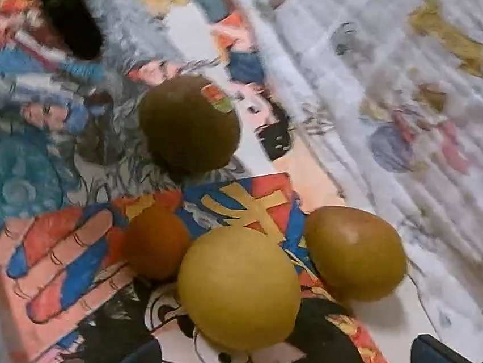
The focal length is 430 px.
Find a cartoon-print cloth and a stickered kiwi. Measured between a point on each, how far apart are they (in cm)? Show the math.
Cartoon-print cloth: pixel (55, 256), depth ≈ 18.1 cm
Stickered kiwi: pixel (189, 125), depth ≈ 23.0 cm
Offset across the image ≈ 9.1 cm
Depth offset = 23.0 - 18.1 = 4.9 cm
Straight-line distance = √(offset across the image² + depth offset²) = √(9.1² + 4.9²) = 10.3 cm
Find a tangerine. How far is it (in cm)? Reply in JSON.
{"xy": [157, 245], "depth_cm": 19.4}
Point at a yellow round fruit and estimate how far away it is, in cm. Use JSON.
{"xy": [240, 287], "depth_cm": 18.1}
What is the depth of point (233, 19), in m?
0.361
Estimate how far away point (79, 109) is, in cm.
23.3
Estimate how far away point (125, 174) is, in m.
0.230
